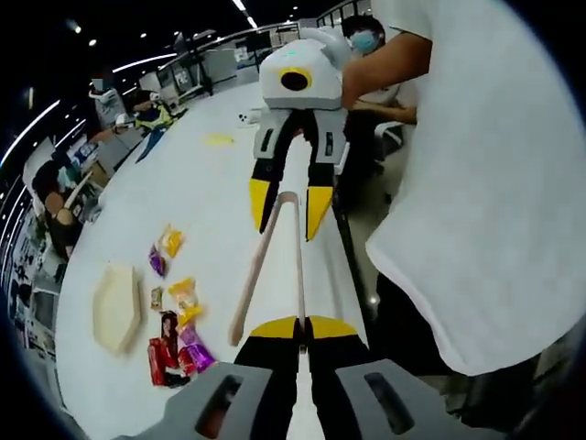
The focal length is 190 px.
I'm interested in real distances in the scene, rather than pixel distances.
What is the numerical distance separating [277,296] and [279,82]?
0.813ft

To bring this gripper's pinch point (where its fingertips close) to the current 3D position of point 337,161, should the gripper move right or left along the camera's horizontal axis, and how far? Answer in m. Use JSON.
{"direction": "right", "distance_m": 0.037}

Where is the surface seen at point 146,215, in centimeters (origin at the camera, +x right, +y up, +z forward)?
(-41.7, 2.6, 41.5)

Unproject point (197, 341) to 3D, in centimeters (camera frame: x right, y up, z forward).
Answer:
(-14.1, -16.2, 20.9)

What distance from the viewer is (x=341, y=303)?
0.232 meters

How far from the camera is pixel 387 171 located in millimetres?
1455

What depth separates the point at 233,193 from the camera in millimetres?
393

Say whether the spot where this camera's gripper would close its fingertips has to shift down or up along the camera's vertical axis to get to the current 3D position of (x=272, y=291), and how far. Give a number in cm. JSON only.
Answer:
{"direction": "down", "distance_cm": 4.1}

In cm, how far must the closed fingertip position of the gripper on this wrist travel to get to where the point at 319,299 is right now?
12.8

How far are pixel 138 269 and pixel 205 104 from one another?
137.4 centimetres

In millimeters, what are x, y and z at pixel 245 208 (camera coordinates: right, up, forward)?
(-100, 32, 360)

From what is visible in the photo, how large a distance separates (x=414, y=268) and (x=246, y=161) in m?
0.436

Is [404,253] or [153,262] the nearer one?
[404,253]

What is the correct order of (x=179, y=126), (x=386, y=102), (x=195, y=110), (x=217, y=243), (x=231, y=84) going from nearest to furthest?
(x=217, y=243) → (x=386, y=102) → (x=179, y=126) → (x=195, y=110) → (x=231, y=84)

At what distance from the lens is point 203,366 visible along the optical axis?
184 millimetres

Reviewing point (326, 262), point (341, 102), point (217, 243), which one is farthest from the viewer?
point (217, 243)

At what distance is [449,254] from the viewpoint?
13.9 cm

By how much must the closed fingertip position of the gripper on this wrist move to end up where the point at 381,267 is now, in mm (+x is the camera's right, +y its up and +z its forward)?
(101, 1, 88)

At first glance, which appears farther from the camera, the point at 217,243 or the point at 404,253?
the point at 217,243

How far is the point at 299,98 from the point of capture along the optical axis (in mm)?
152

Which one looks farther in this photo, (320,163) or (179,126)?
(179,126)

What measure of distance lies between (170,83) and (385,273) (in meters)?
6.536

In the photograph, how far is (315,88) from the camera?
0.448ft

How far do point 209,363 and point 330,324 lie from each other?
212mm

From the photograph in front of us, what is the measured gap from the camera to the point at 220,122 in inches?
28.50

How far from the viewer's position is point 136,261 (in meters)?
0.324

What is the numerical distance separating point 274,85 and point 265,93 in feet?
0.054
